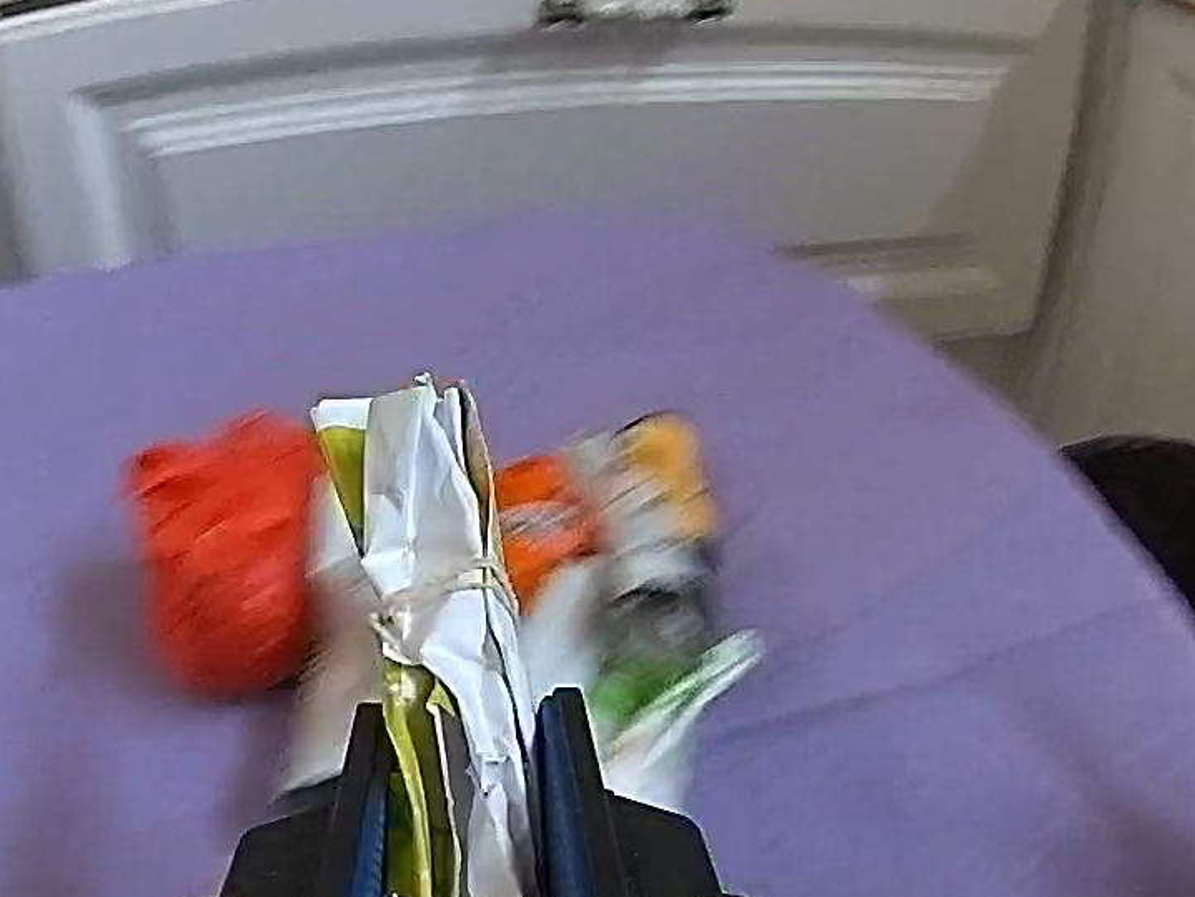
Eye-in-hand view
> Measure the width of the orange bag at pixel (223, 501) from the image.
3.7cm
